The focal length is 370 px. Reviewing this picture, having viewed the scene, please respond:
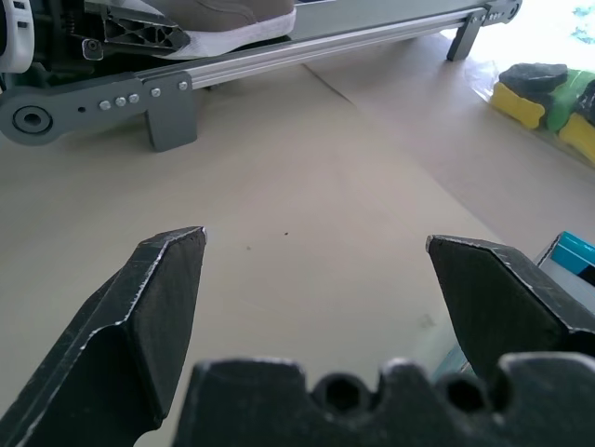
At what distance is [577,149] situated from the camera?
1.294 ft

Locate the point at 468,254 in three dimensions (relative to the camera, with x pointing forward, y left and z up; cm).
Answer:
(8.5, -4.0, -0.7)

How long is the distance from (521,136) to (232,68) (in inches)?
12.83

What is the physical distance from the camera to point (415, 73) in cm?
49.6

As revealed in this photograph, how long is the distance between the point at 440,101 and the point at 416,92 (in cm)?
3.1

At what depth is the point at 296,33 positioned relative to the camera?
36.0 cm

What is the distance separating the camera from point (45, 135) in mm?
242

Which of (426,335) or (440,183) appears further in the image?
(440,183)

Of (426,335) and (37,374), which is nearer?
(37,374)

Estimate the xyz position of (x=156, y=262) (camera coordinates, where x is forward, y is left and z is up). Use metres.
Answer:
(0.071, 0.027, -0.008)

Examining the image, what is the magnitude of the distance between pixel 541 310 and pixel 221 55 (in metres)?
0.310

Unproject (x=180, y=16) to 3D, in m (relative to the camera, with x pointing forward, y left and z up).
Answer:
(0.274, 0.085, 0.155)

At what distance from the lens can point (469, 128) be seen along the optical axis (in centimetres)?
41.0

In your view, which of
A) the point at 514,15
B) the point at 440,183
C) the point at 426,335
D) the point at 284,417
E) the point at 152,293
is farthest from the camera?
the point at 514,15

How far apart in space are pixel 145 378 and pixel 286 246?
0.199m

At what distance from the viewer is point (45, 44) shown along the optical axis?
8.58 inches

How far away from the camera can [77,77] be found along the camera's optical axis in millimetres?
253

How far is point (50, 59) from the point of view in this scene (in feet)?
0.730

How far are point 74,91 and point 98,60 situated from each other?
27 mm

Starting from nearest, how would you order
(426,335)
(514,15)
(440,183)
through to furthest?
(426,335), (440,183), (514,15)

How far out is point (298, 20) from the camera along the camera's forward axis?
38.7cm

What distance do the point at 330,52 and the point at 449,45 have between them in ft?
1.018

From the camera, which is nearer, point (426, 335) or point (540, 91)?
point (426, 335)
